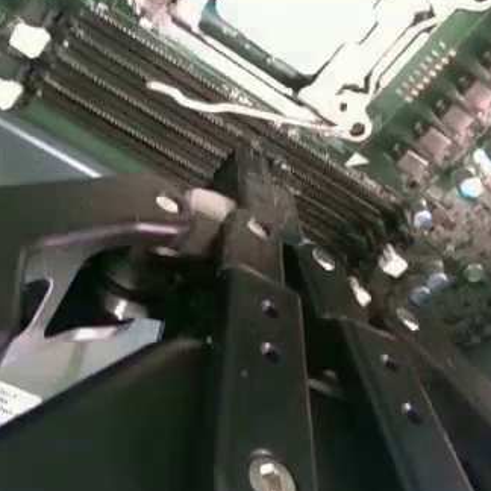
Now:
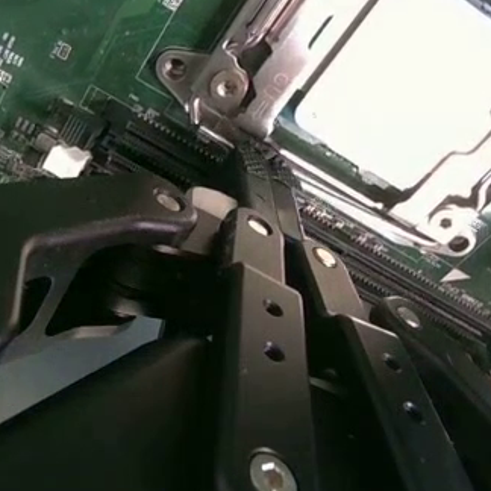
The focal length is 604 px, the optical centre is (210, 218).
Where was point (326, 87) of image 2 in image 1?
out of view
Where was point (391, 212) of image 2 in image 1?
[299, 97]
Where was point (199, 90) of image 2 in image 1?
out of view
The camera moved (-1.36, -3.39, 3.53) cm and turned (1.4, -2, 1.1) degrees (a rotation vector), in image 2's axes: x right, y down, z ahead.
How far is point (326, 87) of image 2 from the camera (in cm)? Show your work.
In image 1: out of view, so can't triangulate
Depth by eye ≈ 13.9 cm
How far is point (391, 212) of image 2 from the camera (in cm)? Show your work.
In image 1: (299, 97)
Lens distortion: small
Without the rotation = (299, 97) rotated by (-1.4, 2, -1.1) degrees = (318, 110)
Parallax in y = 110 - 212 = -102 px
Pixels from centre = 110 - 218 = -108 px
Depth = (focal length * move down - pixels from centre * move ahead) / parallax = (604 * (-3.39) - (-108) * 3.53) / (-102) = (-2047.56 - (-381.24)) / (-102) = -1666.32 / (-102) = 16.3 cm
